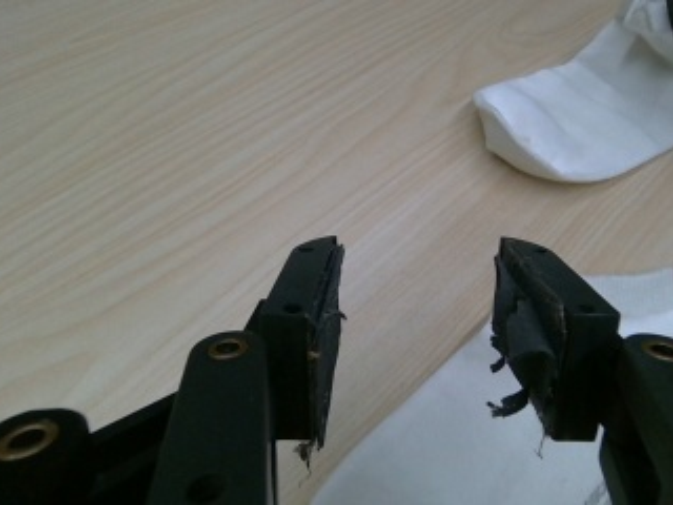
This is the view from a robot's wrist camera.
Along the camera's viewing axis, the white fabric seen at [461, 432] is 14.8 cm out.
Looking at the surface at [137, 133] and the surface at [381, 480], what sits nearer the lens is the surface at [381, 480].
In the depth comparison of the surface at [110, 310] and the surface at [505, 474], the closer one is the surface at [505, 474].
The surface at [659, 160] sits 21.5 cm from the camera.
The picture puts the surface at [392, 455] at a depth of 14.6 cm.
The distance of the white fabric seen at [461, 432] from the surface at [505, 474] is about 1.8 cm.
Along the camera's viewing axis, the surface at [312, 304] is 7.8 cm out.
